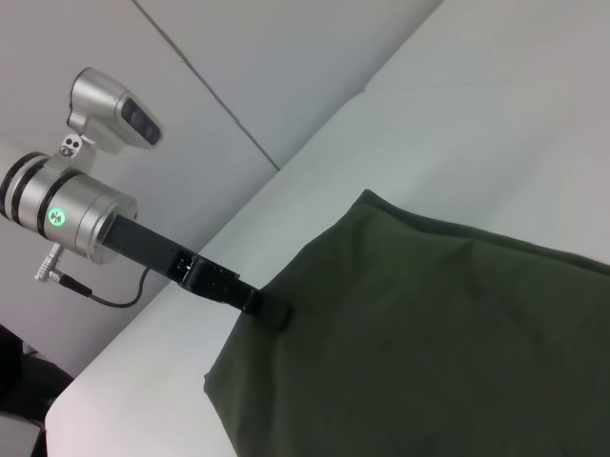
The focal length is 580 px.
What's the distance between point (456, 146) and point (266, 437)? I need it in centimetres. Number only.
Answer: 30.7
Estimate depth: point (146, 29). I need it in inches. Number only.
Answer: 28.3
